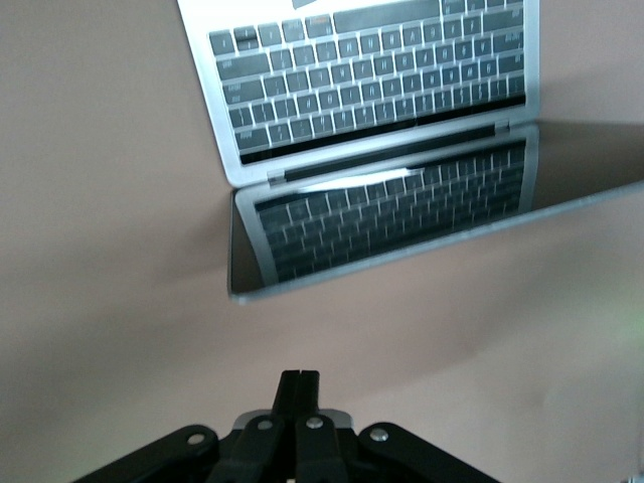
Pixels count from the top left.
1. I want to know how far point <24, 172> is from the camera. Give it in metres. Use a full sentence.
The depth of point <24, 172> is 0.304 metres.
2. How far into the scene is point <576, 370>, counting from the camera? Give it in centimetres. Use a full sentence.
Relative to the camera, point <576, 370> sits at a depth of 51.3 centimetres.
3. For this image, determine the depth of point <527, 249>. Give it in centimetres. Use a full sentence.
Seen from the camera, point <527, 249> lies at a depth of 43.3 centimetres.
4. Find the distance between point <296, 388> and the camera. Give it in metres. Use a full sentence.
Along the camera's viewing axis, point <296, 388> is 0.143 metres out.
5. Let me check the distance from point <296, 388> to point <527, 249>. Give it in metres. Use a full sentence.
The direct distance between point <296, 388> and point <527, 249> works out to 0.378 metres.
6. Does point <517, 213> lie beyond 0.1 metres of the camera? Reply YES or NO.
YES
